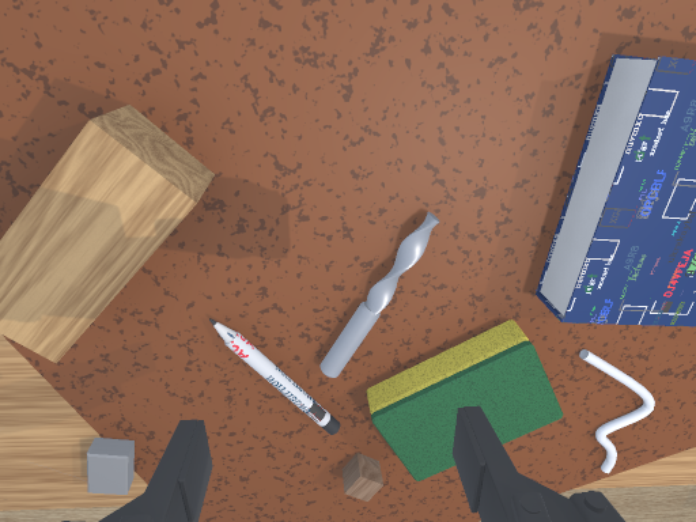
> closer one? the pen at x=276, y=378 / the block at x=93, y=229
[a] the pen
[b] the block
b
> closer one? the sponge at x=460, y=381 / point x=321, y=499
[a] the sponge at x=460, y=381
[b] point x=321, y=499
a
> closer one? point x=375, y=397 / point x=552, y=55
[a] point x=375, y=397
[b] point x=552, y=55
b
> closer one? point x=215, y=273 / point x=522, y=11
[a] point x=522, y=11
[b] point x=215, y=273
a
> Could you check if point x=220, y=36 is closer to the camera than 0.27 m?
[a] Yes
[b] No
a
